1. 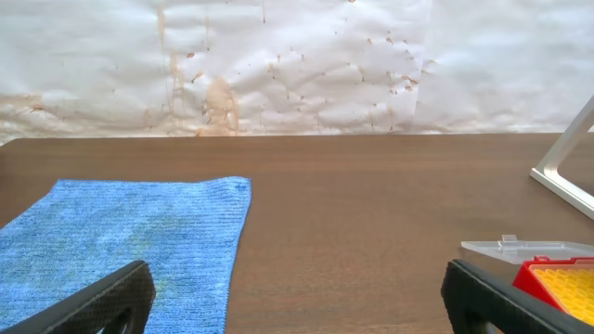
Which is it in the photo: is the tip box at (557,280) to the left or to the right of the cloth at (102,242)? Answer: right
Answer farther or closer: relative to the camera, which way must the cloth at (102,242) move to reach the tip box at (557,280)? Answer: closer
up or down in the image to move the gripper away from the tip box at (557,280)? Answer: up
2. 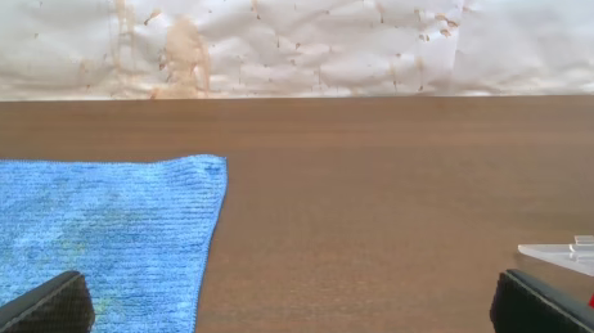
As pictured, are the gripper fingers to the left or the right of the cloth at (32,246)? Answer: right
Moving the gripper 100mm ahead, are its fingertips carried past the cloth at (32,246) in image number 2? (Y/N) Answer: N
